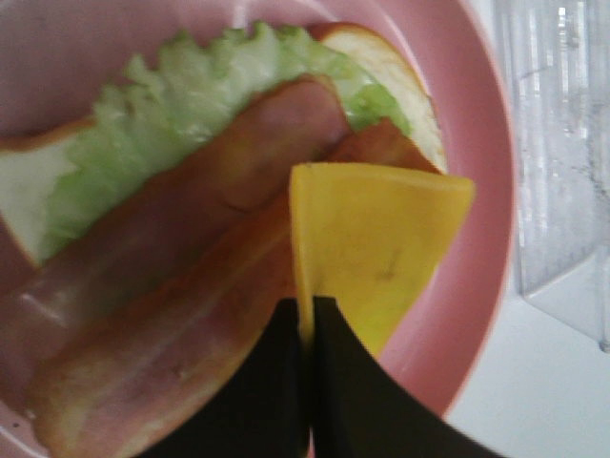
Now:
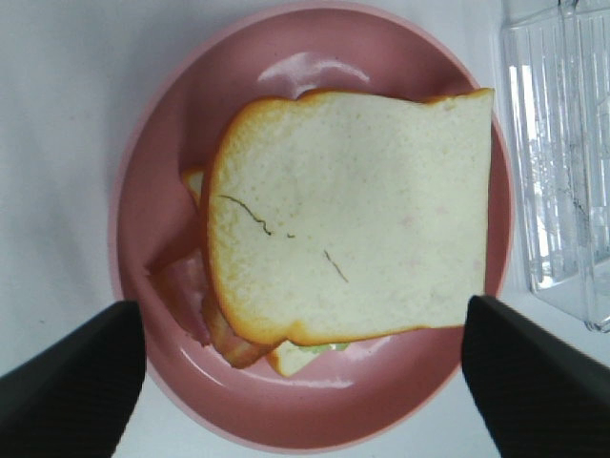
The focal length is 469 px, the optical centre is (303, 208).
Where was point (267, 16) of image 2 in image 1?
out of view
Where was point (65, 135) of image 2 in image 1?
out of view
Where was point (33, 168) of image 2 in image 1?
out of view
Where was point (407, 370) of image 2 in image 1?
hidden
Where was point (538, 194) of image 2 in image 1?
[537, 171]
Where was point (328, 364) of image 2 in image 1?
hidden
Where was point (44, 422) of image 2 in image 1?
on the gripper
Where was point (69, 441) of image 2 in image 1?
on the gripper
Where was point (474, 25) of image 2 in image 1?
out of view
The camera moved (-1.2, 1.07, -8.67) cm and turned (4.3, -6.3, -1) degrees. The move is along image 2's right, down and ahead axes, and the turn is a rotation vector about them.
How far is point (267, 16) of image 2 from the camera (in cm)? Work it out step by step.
In image 1: out of view, so can't triangulate
Estimated depth ≈ 19.3 cm
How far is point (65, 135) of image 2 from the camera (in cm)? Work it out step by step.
In image 1: out of view, so can't triangulate
Estimated depth ≈ 19.9 cm
